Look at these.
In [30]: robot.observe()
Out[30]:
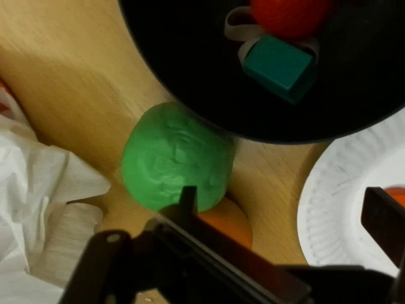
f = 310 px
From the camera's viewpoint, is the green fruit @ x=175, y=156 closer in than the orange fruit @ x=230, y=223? yes
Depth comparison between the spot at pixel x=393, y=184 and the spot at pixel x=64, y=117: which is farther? the spot at pixel x=64, y=117
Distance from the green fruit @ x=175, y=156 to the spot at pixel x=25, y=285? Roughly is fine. 0.17 m
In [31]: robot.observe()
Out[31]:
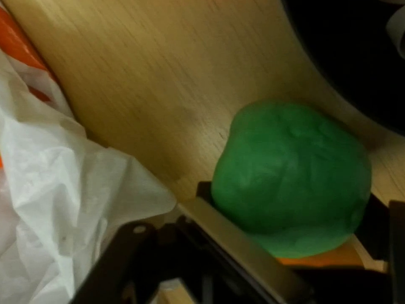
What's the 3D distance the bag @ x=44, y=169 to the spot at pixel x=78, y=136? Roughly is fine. 0.02 m
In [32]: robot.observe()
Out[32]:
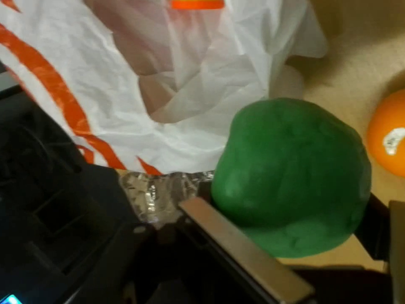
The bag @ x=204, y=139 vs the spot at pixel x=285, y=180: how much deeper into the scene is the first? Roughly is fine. 0.15 m
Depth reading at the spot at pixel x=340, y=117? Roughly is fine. 0.31 m
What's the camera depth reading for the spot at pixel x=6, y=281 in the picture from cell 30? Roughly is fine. 0.25 m
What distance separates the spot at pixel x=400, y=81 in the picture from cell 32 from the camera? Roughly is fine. 0.26 m
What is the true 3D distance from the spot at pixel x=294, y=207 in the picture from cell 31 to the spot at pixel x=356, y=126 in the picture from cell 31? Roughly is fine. 0.08 m
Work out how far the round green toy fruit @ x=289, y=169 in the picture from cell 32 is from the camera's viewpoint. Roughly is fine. 0.12 m
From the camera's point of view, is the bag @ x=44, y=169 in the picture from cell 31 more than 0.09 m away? yes
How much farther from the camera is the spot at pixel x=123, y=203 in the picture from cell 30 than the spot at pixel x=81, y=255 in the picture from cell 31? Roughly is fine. 0.16 m
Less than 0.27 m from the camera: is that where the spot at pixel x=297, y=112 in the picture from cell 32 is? yes
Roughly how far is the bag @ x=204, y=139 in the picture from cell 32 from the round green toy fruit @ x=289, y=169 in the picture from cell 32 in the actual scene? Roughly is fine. 0.15 m
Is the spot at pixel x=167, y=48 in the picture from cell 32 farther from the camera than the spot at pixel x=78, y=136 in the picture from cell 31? yes
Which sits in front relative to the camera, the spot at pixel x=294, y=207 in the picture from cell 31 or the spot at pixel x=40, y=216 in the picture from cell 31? the spot at pixel x=294, y=207 in the picture from cell 31
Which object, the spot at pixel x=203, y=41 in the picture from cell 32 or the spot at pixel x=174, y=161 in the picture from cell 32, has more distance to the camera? the spot at pixel x=203, y=41 in the picture from cell 32
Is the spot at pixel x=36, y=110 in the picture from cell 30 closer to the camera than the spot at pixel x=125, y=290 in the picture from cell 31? no
